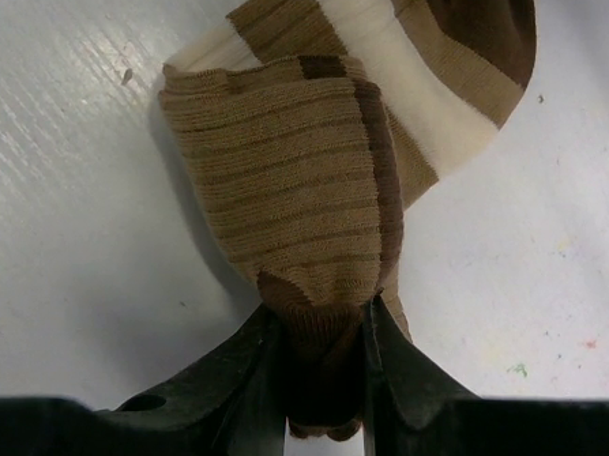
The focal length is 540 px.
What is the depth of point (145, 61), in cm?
13.7
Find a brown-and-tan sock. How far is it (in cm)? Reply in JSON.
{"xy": [284, 139], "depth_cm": 12.4}
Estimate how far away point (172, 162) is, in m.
0.142
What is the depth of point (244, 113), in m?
0.124
